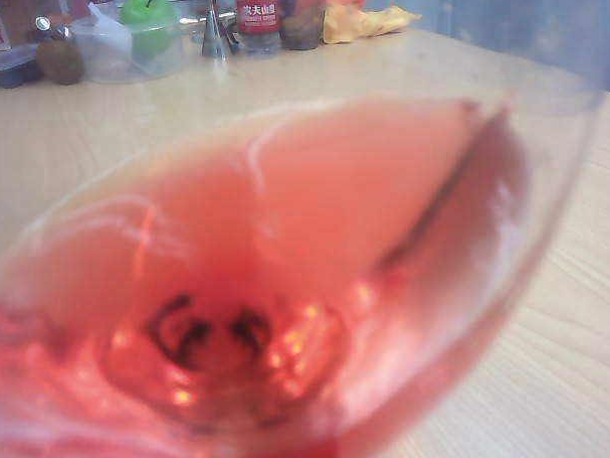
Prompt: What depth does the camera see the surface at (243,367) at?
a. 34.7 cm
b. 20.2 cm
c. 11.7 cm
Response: b.

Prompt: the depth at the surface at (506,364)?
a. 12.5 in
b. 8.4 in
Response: b.

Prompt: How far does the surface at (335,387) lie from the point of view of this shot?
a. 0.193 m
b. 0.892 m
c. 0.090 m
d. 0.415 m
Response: a.

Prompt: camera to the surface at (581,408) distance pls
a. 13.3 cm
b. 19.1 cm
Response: b.

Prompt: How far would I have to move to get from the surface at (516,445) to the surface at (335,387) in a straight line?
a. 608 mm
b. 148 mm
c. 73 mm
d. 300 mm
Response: c.

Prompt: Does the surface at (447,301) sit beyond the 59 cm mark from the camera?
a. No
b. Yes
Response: a.

